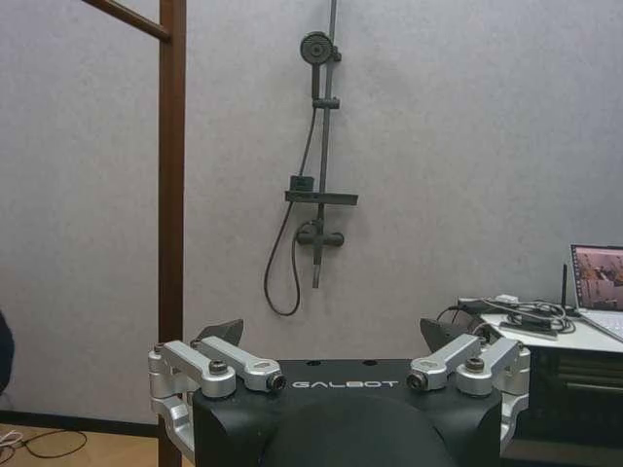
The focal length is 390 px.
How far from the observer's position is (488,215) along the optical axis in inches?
60.59

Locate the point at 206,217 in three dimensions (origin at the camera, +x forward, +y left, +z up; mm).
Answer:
(1617, 454, 88)

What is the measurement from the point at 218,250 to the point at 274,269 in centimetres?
25.5

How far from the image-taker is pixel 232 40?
1545 mm

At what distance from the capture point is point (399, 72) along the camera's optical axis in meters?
1.512

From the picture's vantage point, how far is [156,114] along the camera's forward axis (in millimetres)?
1574

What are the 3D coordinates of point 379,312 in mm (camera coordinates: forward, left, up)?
(1605, -271, -312)

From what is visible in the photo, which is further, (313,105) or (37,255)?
(37,255)

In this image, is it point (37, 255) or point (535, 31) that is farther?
point (37, 255)

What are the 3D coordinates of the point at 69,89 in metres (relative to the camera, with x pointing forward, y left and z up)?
(1.610, 1.040, 0.635)

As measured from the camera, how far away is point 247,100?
1.563m

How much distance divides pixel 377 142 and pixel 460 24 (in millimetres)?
550

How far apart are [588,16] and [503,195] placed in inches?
28.76

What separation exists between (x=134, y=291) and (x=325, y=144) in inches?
40.92

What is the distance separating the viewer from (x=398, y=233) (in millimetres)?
1570

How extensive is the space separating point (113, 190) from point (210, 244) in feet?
1.590

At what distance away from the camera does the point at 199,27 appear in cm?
155.0

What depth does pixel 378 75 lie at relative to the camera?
1.519m

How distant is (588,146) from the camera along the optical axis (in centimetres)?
148.9

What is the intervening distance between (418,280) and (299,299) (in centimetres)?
49.5
